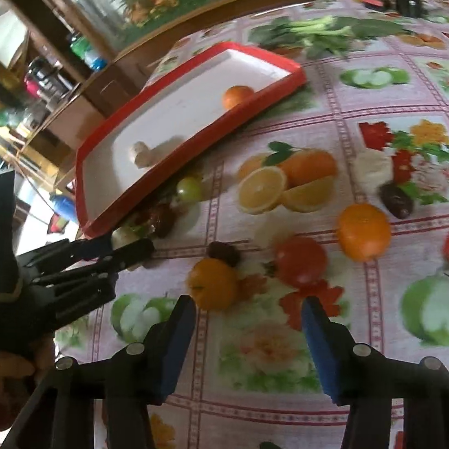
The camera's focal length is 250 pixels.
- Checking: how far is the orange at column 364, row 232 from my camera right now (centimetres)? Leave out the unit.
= 13.2
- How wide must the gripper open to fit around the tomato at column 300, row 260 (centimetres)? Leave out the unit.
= 3.2
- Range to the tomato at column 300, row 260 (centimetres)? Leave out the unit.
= 14.3
